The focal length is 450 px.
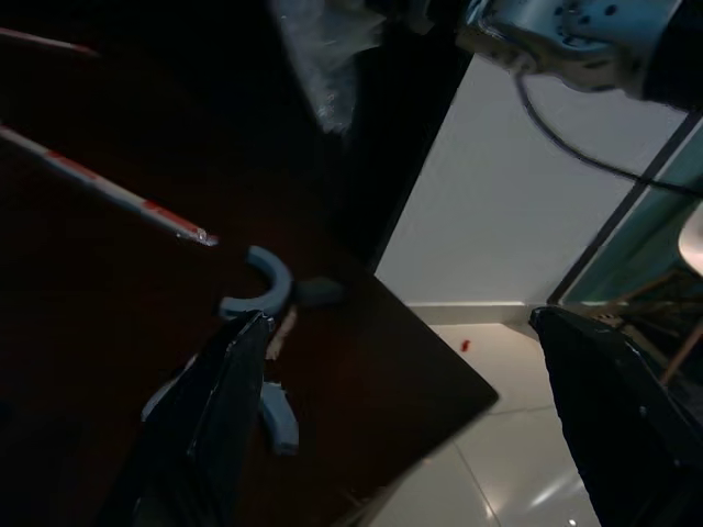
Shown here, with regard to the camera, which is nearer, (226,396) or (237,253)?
(226,396)

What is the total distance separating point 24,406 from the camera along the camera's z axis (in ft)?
0.57

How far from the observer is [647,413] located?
67mm

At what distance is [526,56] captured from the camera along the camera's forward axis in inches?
9.48

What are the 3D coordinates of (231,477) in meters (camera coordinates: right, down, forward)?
(-0.022, 0.038, 0.078)

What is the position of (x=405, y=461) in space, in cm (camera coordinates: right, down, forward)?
(2.4, 9.8, 21.7)

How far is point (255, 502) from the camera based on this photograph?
17.5 cm

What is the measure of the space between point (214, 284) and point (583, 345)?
0.23 m

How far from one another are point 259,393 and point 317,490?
0.11 metres

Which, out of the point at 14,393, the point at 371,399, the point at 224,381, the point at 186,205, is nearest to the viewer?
the point at 224,381

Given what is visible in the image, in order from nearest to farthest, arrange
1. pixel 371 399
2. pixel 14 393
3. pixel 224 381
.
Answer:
1. pixel 224 381
2. pixel 14 393
3. pixel 371 399

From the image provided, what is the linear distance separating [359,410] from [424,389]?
0.05 metres

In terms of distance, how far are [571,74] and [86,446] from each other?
0.927ft

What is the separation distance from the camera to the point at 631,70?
8.54 inches

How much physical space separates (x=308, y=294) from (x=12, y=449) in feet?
0.55

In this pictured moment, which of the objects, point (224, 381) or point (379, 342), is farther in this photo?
point (379, 342)

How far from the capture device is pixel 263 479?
18.4 cm

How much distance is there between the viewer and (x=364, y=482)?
0.656 ft

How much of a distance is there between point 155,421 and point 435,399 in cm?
21.1

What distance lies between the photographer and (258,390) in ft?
0.32

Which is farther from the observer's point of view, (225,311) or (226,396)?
(225,311)

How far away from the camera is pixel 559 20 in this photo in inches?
8.78

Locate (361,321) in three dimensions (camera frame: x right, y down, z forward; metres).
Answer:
(0.004, 0.039, 0.296)
